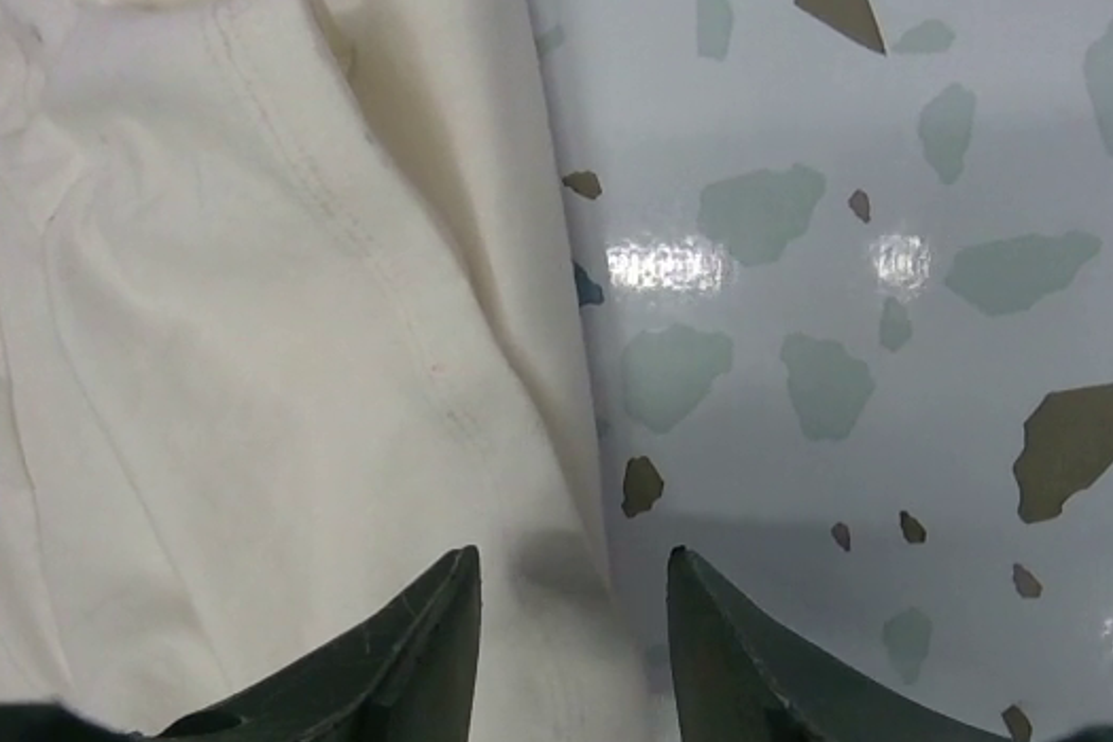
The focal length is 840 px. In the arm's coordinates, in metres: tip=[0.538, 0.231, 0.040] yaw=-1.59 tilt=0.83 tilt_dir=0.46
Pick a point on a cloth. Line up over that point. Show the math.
Cloth: at (234, 355)
Going straight down, the gripper lands at: (590, 558)
Offset right in the image ≈ -0.084 m
Offset up in the image ≈ 0.036 m
Image right, in the arm's axes = (cos(yaw), sin(yaw)) = (cos(-1.59), sin(-1.59)) = (-0.019, -1.000)
Image up, in the arm's axes = (-sin(yaw), cos(yaw)) = (1.000, -0.019)
Move = offset right · image right + offset up · image up = -0.084 · (-0.019, -1.000) + 0.036 · (1.000, -0.019) = (0.038, 0.083) m
New position = tip + move = (0.538, 0.231) + (0.038, 0.083) = (0.576, 0.314) m
Distance to move = √(0.038² + 0.083²) = 0.091 m
Lined up before moving (within 0.02 m)? 0.091 ≥ 0.02, so no
